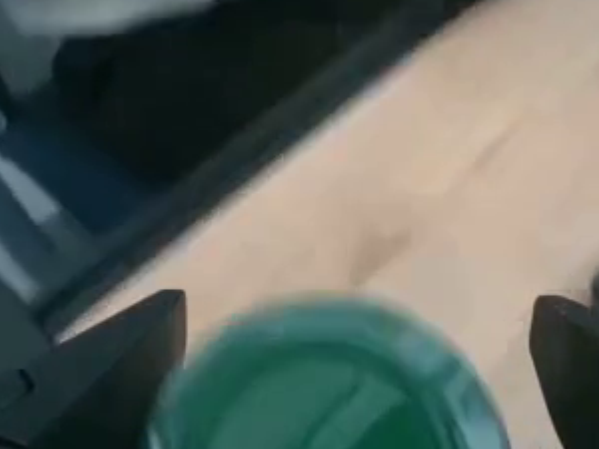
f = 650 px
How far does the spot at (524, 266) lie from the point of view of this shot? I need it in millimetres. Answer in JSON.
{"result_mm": 207}
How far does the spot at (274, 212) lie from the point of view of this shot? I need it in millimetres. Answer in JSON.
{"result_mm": 230}
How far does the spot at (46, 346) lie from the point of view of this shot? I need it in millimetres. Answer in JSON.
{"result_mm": 202}
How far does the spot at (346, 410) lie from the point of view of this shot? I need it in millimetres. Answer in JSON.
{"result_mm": 79}
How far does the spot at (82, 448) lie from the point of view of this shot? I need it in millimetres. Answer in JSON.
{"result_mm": 71}
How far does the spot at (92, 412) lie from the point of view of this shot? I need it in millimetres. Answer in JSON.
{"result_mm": 74}
